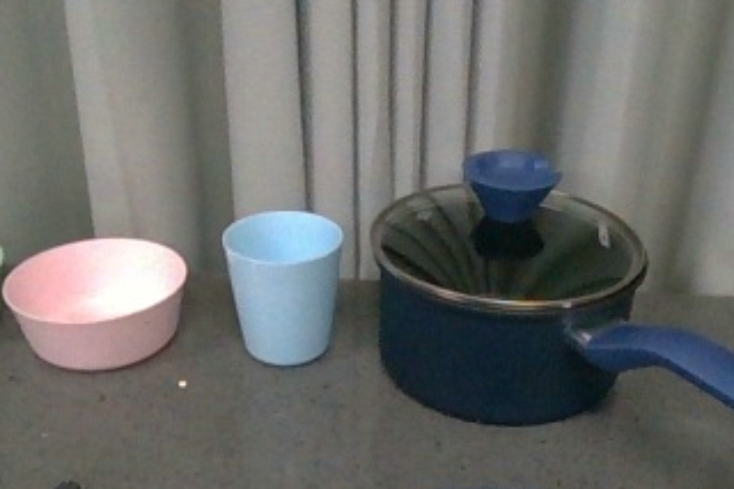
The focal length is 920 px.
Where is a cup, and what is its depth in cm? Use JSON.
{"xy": [283, 299], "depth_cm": 57.8}
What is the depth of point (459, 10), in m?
0.59
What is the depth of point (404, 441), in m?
0.54
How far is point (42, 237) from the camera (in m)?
0.75
